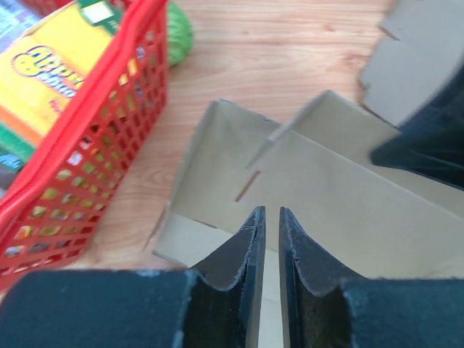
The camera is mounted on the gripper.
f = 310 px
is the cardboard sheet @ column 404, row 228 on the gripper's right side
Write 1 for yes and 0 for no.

1

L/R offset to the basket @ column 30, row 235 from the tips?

In the left-right direction, the basket @ column 30, row 235 is displaced from the claw by 18.8 cm to the left.

